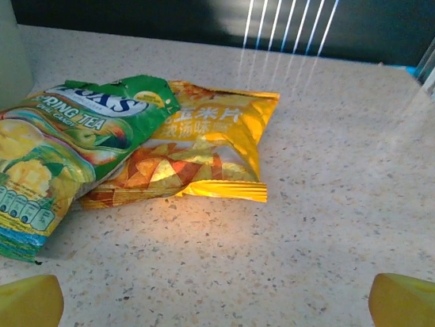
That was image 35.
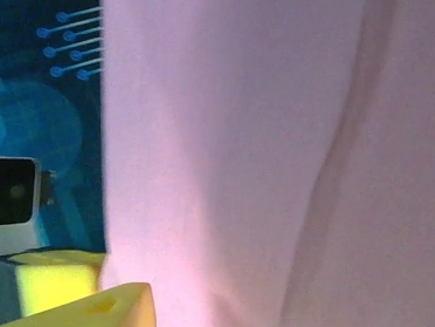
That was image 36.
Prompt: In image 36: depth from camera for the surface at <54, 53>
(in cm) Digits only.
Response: 79.8

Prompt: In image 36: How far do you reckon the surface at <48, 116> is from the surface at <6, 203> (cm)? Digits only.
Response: 52.5

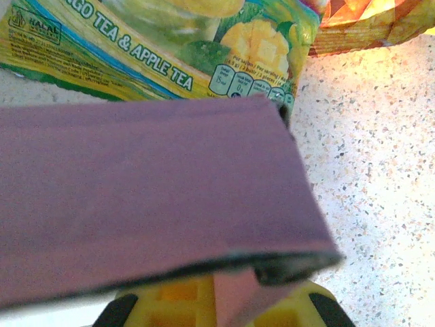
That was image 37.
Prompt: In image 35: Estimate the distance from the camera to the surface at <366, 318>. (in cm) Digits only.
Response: 17.5

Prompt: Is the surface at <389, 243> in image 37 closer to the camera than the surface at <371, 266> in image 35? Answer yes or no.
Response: Yes.

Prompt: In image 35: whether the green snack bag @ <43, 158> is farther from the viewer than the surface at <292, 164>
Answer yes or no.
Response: No.

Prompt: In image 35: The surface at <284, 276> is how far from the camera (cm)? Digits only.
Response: 18.8

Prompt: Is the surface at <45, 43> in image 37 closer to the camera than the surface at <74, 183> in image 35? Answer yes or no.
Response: Yes.

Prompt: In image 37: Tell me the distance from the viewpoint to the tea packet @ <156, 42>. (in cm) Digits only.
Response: 11.0

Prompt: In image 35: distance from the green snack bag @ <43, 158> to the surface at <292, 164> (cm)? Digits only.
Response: 18.6

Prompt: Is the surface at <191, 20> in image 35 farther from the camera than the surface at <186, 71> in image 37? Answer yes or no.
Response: Yes.

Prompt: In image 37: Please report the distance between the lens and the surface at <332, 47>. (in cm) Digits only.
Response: 14.3

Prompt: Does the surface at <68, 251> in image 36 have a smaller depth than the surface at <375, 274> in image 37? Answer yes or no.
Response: No.

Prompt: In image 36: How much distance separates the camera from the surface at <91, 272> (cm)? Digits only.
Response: 23.2

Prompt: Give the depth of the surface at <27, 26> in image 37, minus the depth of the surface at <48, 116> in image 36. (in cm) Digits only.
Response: -67.5

